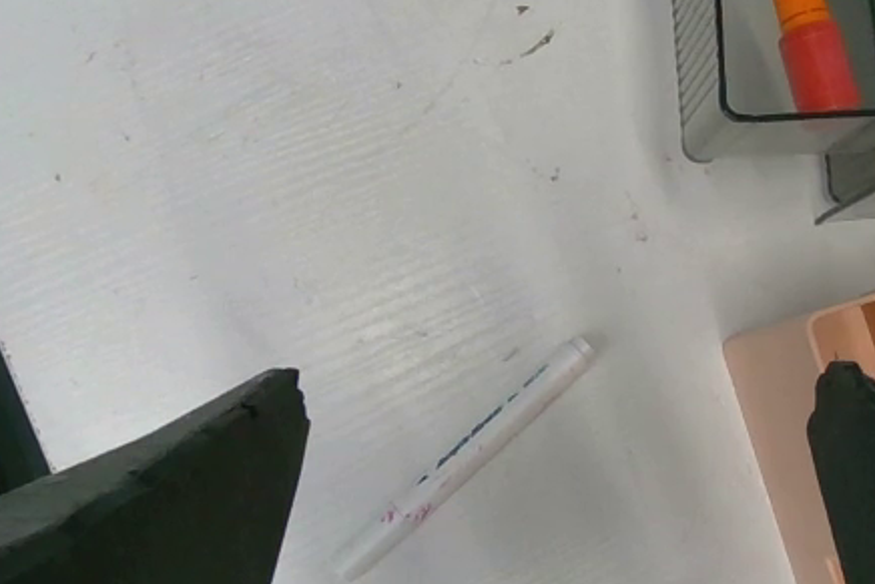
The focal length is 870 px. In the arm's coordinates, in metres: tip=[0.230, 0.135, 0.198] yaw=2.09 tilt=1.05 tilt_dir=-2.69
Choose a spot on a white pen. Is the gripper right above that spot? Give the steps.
White pen: at (542, 388)
Where the gripper would land: (507, 413)
Gap right in the picture ≈ 0.014 m
Gap up in the picture ≈ 0.010 m
Picture right, in the arm's axes = (cos(yaw), sin(yaw)) = (cos(2.09), sin(2.09)) = (-0.496, 0.868)
Picture up, in the arm's axes = (-sin(yaw), cos(yaw)) = (-0.868, -0.496)
Move = gap right × picture right + gap up × picture up = 0.014 × (-0.496, 0.868) + 0.010 × (-0.868, -0.496) = (-0.016, 0.007) m
New position = tip + move = (0.230, 0.135) + (-0.016, 0.007) = (0.214, 0.142) m
Distance to move = √((-0.016)² + 0.007²) = 0.017 m
Lined up (within 0.02 m)? 0.017 < 0.02, so yes
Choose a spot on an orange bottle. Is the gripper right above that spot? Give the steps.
Orange bottle: at (815, 49)
Where the gripper would land: (507, 413)
Gap right in the picture ≈ 0.097 m
Gap up in the picture ≈ 0.118 m
Picture right, in the arm's axes = (cos(yaw), sin(yaw)) = (cos(2.09), sin(2.09)) = (-0.496, 0.868)
Picture up, in the arm's axes = (-sin(yaw), cos(yaw)) = (-0.868, -0.496)
Move = gap right × picture right + gap up × picture up = 0.097 × (-0.496, 0.868) + 0.118 × (-0.868, -0.496) = (-0.151, 0.026) m
New position = tip + move = (0.230, 0.135) + (-0.151, 0.026) = (0.079, 0.161) m
Distance to move = √((-0.151)² + 0.026²) = 0.153 m
Lined up (within 0.02 m)? 0.153 ≥ 0.02, so no
